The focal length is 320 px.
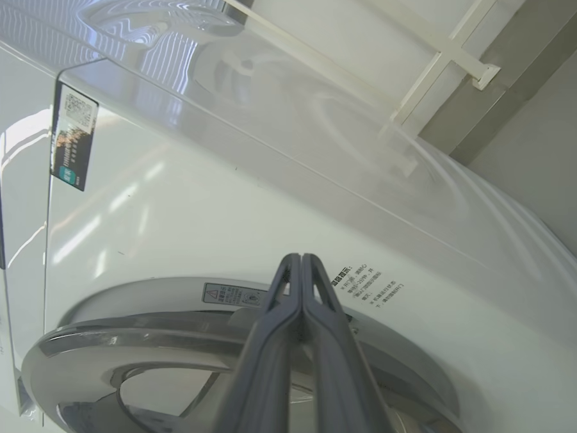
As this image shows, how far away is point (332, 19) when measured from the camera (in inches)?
34.11

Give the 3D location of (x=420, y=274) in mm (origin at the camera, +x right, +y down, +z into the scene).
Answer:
(93, 41, 223)

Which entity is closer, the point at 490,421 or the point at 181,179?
the point at 181,179

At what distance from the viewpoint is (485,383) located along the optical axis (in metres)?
0.257

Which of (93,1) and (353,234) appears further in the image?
(93,1)

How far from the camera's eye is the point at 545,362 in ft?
0.784

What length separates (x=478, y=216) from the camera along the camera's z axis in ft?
1.335

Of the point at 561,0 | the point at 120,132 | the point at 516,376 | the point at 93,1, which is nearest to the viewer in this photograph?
the point at 120,132

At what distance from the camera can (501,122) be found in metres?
0.828

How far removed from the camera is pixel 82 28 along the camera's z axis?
269 millimetres

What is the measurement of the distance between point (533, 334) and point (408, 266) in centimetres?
11.6

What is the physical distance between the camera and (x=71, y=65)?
0.214 metres

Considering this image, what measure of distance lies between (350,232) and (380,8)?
2.762 ft

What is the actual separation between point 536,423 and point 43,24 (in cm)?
53.8

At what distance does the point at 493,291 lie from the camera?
25.2 cm

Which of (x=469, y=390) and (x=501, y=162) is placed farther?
(x=501, y=162)

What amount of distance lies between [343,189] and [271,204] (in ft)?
0.260

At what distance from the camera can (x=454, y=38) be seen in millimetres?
852

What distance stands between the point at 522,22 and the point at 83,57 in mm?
1183

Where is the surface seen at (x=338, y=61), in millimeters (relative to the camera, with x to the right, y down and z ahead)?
(147, -457, 927)

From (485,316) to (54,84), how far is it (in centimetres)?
33.7

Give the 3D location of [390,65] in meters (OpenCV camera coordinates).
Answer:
(0.298, -0.442, 0.916)

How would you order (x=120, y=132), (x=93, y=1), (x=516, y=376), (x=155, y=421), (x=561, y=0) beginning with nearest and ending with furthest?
(x=120, y=132), (x=516, y=376), (x=93, y=1), (x=155, y=421), (x=561, y=0)
